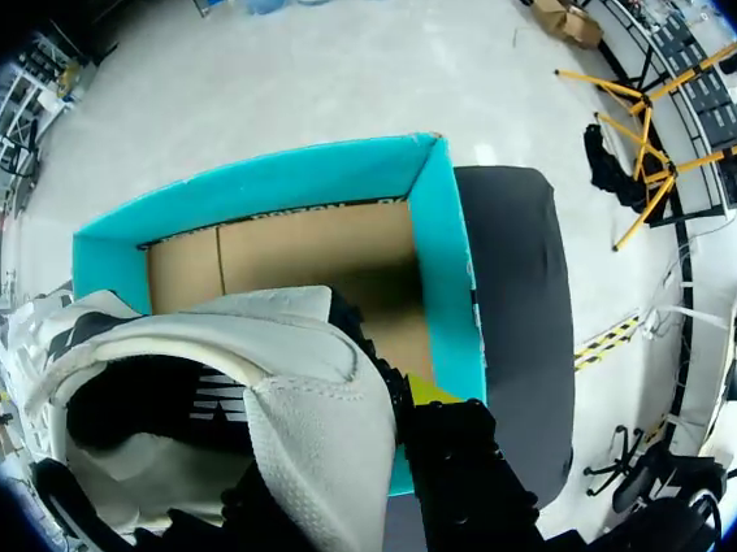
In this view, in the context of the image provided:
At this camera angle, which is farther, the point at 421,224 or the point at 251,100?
the point at 251,100

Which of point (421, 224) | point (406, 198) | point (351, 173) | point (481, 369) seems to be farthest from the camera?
point (406, 198)

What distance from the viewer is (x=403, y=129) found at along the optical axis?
112.0 cm

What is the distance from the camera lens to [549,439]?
0.340 meters

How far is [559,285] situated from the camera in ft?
1.142

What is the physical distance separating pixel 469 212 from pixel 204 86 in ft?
5.512

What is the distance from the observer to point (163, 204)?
20.3cm

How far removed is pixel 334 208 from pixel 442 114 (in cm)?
112.7

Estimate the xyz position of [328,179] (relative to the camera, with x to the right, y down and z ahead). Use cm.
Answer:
(-3.7, -8.7, 23.8)

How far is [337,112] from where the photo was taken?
1.114m

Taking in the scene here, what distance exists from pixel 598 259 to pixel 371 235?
4.978ft

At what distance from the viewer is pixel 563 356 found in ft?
1.124

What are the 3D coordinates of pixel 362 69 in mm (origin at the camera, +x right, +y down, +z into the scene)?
(-49, -1057, 1122)

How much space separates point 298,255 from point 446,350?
20.2 cm

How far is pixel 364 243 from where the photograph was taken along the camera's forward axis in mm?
328

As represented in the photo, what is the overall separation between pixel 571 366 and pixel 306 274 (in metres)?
0.433

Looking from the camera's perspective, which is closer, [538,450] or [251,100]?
[538,450]

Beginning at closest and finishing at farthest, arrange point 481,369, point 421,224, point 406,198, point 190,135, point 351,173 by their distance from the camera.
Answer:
point 481,369
point 351,173
point 421,224
point 406,198
point 190,135

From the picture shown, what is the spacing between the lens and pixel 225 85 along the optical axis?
1104mm

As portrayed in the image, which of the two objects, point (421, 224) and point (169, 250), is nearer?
point (421, 224)

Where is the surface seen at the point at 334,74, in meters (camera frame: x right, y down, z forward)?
(-0.186, -1.019, 1.118)

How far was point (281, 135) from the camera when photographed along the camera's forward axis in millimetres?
1105

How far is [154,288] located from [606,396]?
2.119 meters
